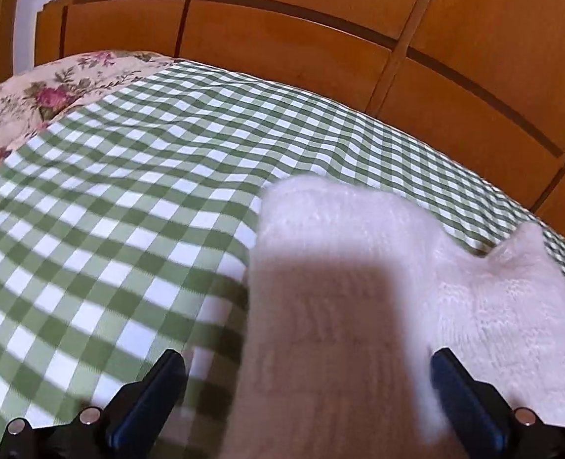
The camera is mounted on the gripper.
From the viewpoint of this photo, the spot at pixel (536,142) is 39cm away.
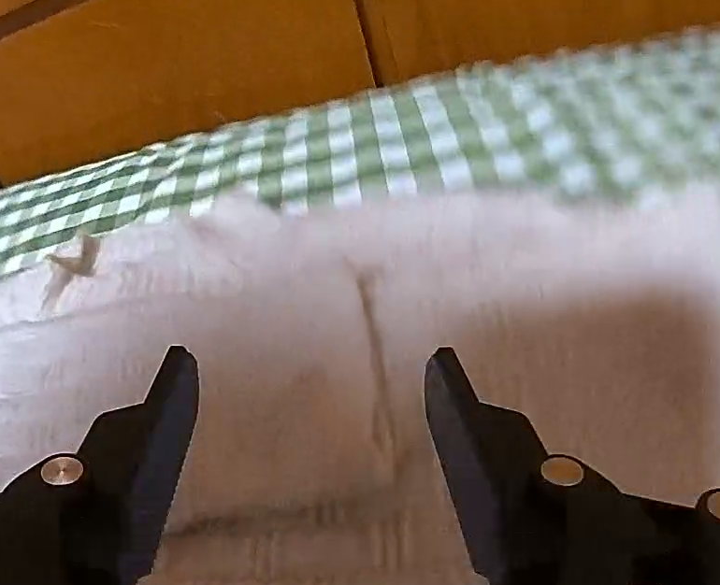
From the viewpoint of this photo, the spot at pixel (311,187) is 31cm away.
